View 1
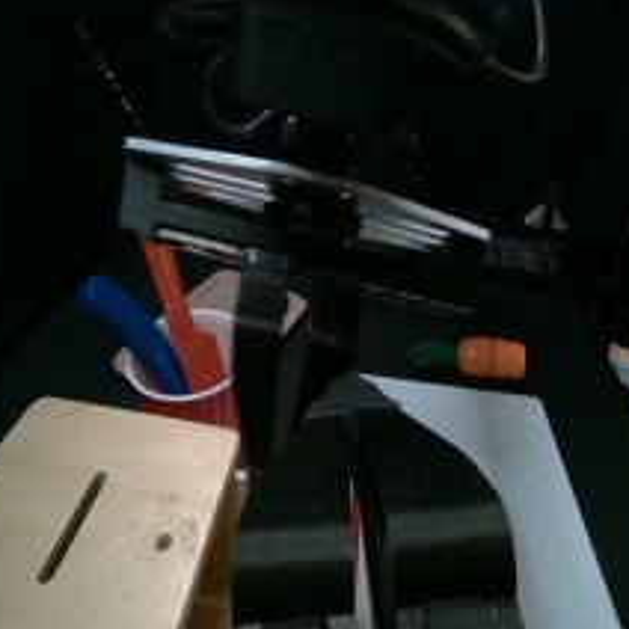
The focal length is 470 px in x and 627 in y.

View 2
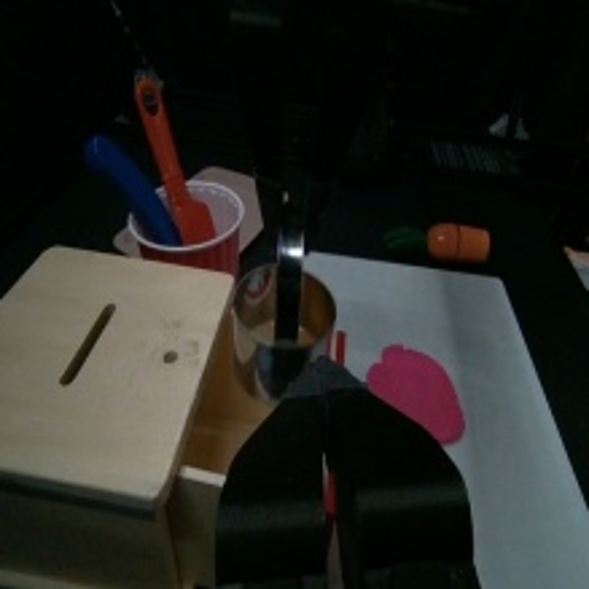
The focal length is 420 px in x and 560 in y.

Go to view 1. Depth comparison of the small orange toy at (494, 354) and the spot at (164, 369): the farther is the small orange toy at (494, 354).
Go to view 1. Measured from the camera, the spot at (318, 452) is 97 mm away.
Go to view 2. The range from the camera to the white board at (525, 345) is 371 mm.
